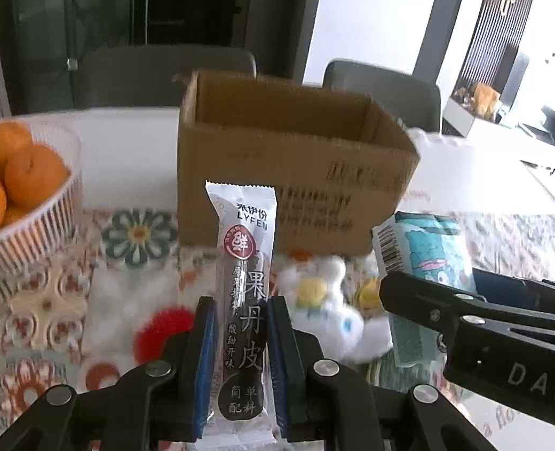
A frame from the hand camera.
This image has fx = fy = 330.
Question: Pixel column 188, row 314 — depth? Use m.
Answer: 0.247

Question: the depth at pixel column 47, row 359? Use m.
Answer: 0.229

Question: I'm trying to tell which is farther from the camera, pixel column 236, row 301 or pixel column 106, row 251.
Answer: pixel column 106, row 251

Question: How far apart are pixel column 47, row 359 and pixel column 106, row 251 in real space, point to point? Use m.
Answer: 0.143

